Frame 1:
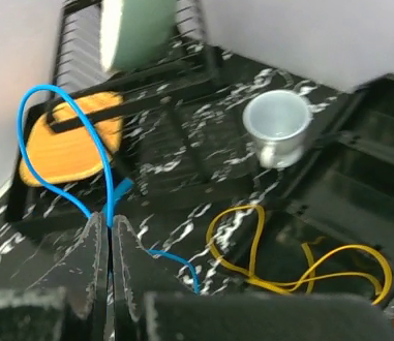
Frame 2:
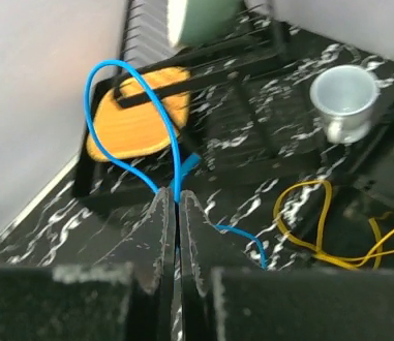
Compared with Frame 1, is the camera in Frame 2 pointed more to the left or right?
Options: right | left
left
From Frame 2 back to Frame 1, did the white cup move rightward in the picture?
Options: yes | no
no
